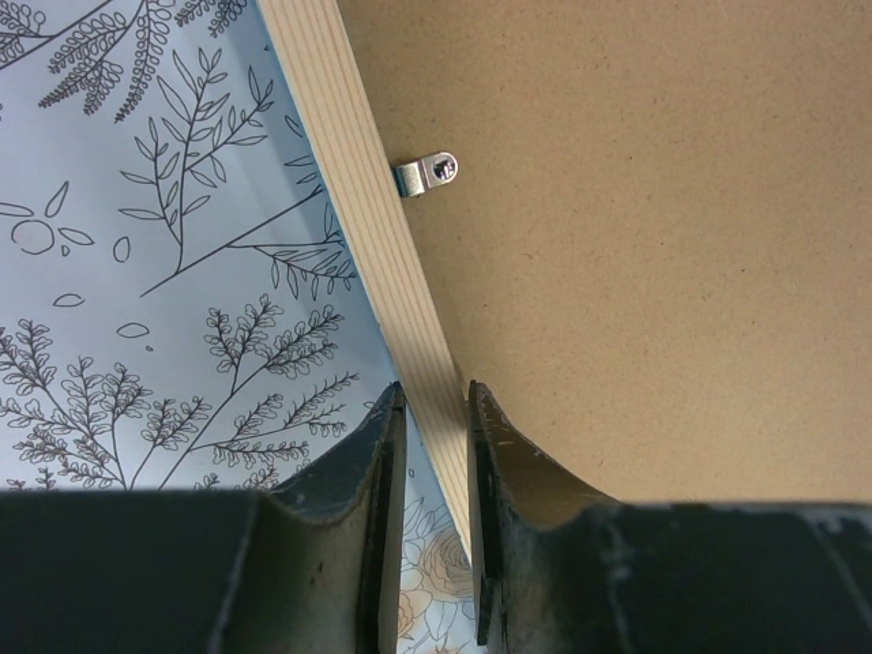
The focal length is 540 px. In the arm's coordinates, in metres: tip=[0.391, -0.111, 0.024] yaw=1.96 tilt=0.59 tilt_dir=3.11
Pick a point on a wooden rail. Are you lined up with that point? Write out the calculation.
Wooden rail: at (368, 220)
Spot straight below the gripper: (437, 399)
Offset right in the image ≈ -0.018 m
Offset up in the image ≈ 0.051 m
Image right, in the arm's axes = (cos(yaw), sin(yaw)) = (cos(1.96), sin(1.96)) = (-0.379, 0.925)
Image up, in the arm's axes = (-sin(yaw), cos(yaw)) = (-0.925, -0.379)
Move = offset right × image right + offset up × image up = -0.018 × (-0.379, 0.925) + 0.051 × (-0.925, -0.379) = (-0.040, -0.036) m
New position = tip + move = (0.391, -0.111) + (-0.040, -0.036) = (0.351, -0.147) m
Length of the move = √((-0.040)² + (-0.036)²) = 0.054 m
Lined up (within 0.02 m)? 0.054 ≥ 0.02, so no
